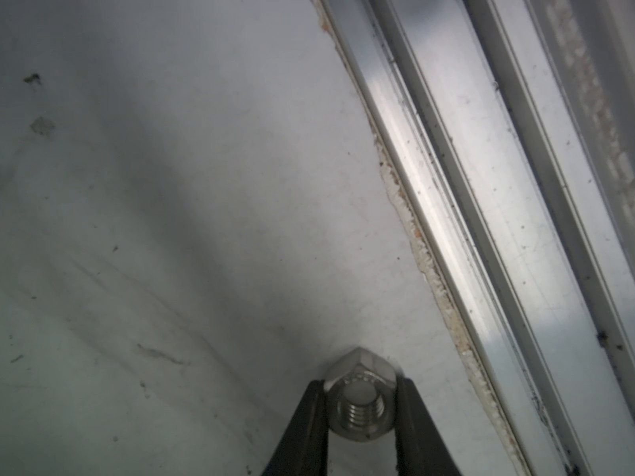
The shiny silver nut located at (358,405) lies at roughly 8.6 cm from the camera.
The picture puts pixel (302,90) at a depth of 8.6 cm.
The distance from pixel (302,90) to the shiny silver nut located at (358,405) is 9.7 cm.
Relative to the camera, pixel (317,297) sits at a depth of 9.2 cm.
